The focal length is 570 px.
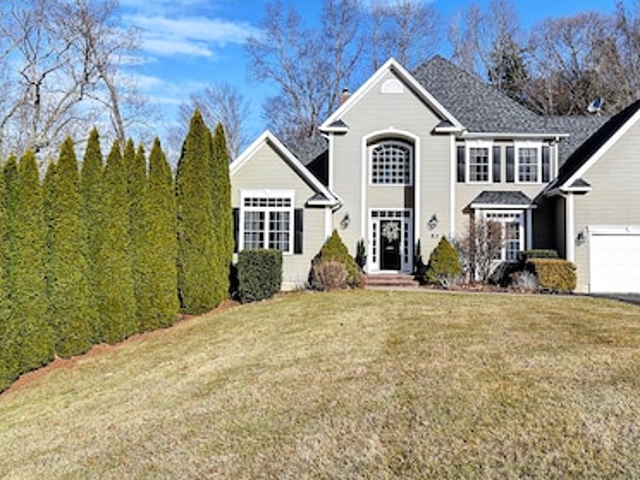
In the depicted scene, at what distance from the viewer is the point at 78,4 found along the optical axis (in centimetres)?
2815

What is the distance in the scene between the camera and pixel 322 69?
37.8m

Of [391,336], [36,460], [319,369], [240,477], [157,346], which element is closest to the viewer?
[240,477]

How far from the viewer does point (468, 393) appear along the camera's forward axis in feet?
18.8

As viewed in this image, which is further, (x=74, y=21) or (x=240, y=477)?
(x=74, y=21)

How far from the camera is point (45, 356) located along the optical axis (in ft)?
33.9

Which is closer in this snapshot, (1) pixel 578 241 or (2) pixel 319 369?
(2) pixel 319 369

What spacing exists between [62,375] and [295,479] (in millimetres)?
6906

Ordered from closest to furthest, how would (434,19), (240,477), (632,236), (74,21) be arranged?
(240,477), (632,236), (74,21), (434,19)

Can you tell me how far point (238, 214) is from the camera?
18.5 metres

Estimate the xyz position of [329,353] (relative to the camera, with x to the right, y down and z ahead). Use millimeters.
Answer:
(164, 1640, 8350)

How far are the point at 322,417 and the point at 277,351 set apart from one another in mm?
3443

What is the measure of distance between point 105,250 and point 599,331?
9.31m

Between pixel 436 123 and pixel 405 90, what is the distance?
5.00 feet

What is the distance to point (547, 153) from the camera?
1890cm

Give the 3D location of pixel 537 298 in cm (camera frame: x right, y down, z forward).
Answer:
(528, 141, 1328)

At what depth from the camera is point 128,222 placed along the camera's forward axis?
12.7 m

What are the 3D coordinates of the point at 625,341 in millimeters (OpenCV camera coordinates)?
(4227, 1406, 7493)

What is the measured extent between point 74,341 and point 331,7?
32514 mm

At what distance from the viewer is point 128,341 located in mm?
12227

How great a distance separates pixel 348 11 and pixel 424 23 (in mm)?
5270

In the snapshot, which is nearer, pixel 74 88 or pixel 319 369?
pixel 319 369

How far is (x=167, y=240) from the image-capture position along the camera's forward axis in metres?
13.5
